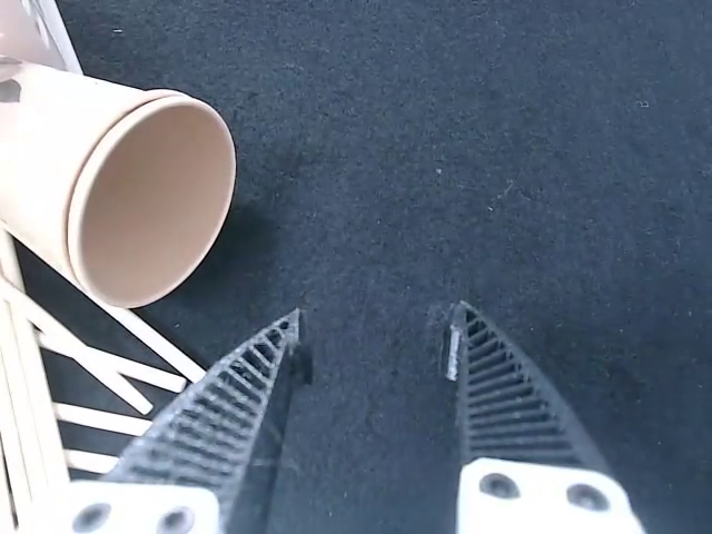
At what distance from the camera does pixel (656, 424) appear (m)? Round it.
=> That's 0.18 meters.
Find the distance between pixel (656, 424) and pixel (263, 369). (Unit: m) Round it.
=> They're about 0.15 meters apart.
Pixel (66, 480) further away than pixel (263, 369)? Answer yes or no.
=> Yes
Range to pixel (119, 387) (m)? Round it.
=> Depth: 0.19 meters.
